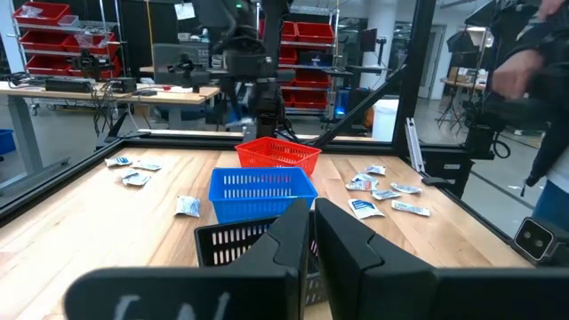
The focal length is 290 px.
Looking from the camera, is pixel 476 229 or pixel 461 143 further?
pixel 461 143

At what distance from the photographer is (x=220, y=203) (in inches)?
15.37

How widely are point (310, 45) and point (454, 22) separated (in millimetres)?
1790

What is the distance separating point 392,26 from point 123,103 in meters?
2.737

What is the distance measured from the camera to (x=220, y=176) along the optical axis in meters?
0.483

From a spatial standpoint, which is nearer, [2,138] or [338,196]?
[338,196]

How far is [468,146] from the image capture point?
70.7 centimetres

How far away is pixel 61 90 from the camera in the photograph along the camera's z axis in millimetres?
1667

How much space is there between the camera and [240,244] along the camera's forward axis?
1.088ft

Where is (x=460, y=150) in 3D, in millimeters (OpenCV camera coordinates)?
(435, -30, 714)

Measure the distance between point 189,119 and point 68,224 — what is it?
2.190 meters

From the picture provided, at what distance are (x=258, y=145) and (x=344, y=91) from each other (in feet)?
8.186

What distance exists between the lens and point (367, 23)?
3.097 meters

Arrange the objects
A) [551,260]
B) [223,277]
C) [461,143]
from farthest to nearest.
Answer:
[461,143], [551,260], [223,277]

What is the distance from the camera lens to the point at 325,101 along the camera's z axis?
2.904m

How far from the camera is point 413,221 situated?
0.469 metres

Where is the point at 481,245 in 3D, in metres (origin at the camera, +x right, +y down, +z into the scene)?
(0.285, 0.122, 0.417)

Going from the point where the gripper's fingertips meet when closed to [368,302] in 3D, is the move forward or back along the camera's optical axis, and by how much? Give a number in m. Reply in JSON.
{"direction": "back", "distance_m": 0.053}

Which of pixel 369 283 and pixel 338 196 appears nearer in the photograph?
pixel 369 283

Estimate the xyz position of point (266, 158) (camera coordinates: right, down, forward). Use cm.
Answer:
(-4.0, -0.8, 56.4)

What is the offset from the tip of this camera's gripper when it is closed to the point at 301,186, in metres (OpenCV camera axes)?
(0.014, 0.019, 0.360)

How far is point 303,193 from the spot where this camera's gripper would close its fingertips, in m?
0.351

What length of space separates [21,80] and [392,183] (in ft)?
7.526

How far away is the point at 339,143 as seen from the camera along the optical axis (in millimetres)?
814

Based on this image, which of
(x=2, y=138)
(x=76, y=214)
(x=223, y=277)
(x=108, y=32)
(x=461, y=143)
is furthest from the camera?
(x=108, y=32)

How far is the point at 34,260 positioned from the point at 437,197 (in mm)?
641

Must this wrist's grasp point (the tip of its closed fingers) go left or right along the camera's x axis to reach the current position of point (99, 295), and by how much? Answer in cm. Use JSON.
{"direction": "left", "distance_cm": 3.3}
